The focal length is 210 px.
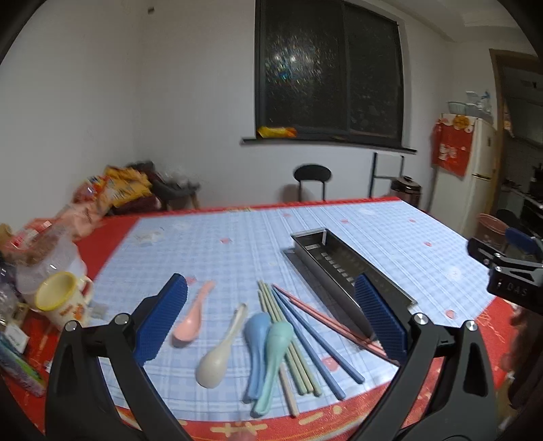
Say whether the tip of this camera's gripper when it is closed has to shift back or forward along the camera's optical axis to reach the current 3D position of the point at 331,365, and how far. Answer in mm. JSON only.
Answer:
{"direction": "forward", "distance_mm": 84}

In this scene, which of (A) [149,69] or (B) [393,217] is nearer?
(B) [393,217]

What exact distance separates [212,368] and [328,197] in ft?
4.944

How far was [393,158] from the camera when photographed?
1.550 meters

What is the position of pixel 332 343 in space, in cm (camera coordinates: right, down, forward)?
(8.6, 17.8, 24.8)

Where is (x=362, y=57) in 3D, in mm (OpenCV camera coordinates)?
(779, -1359, 1260)

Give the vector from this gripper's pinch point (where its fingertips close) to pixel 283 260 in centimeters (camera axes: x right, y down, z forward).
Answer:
(2.7, 5.6, 30.9)

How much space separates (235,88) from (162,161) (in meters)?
0.669

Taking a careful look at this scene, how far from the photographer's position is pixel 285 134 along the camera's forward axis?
1310mm

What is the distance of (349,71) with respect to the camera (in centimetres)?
130.4

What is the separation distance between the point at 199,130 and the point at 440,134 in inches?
82.88

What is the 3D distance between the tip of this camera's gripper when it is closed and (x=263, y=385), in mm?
180

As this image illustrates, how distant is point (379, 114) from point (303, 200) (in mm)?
1074

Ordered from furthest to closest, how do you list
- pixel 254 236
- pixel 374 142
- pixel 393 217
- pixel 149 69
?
pixel 374 142
pixel 149 69
pixel 393 217
pixel 254 236

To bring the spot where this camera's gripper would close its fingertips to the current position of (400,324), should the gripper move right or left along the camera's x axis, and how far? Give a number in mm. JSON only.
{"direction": "right", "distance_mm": 50}

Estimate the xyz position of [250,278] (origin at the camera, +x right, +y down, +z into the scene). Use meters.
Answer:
(-0.039, 0.115, 0.385)

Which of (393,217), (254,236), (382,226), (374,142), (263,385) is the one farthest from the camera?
(374,142)

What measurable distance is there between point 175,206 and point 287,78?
1.163 m

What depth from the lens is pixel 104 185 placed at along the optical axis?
623 millimetres

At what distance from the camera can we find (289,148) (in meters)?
1.366

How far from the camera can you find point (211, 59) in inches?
40.23

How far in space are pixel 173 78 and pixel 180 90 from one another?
0.107 metres

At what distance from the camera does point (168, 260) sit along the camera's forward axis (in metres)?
0.427

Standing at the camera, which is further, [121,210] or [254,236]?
[121,210]

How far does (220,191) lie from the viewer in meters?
1.383

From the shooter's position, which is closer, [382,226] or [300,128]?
[382,226]

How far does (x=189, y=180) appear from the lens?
3.631 feet
